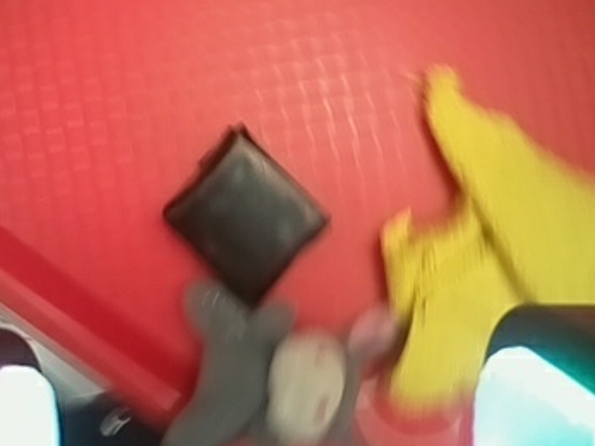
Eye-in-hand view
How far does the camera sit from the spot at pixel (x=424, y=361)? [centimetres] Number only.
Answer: 24.2
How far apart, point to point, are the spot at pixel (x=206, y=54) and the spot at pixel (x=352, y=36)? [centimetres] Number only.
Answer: 6.2
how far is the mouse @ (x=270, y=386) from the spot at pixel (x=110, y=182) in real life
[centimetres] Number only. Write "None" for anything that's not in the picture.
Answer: 10.0
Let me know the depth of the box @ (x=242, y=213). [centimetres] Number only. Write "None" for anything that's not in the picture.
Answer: 22.2
